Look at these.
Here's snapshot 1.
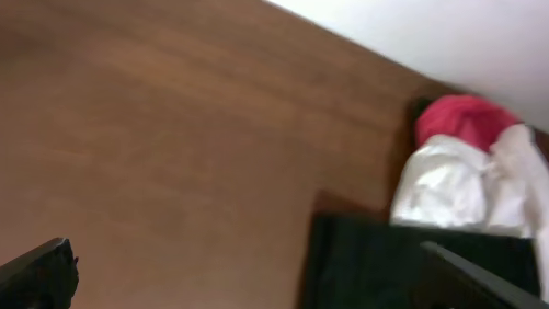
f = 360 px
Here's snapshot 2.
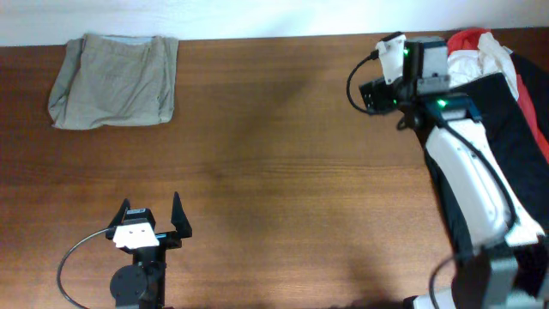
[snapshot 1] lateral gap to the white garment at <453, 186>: Right: 22.0 cm.
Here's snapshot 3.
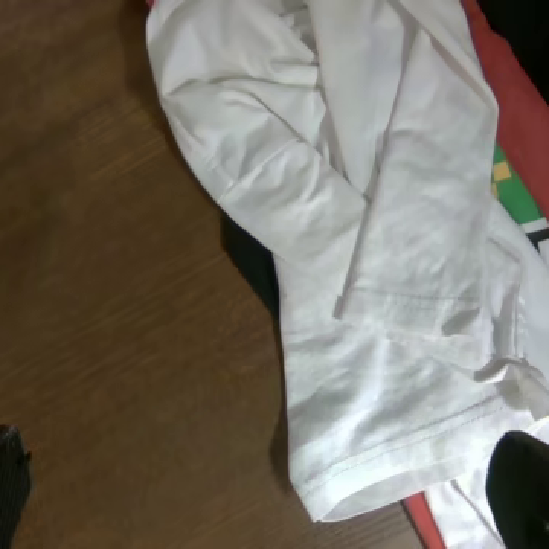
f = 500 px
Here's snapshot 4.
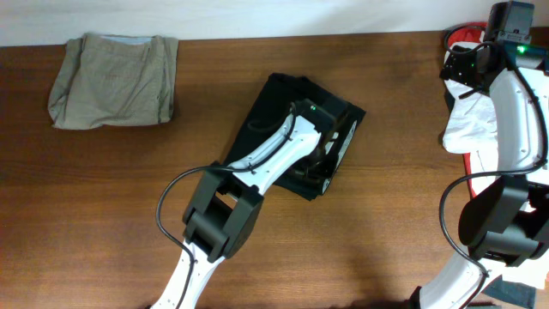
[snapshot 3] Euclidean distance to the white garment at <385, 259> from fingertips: 18.8 cm.
